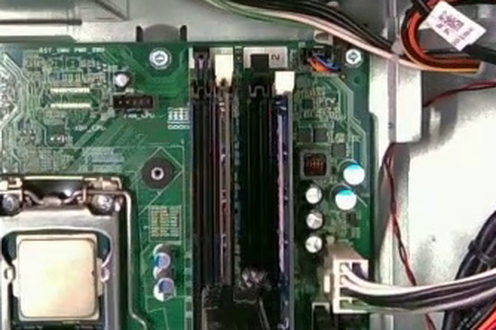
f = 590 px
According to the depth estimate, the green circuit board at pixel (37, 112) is twenty-two centimetres from the camera.
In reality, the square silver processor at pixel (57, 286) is three centimetres wide.
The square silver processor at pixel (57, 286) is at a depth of twenty-two centimetres.
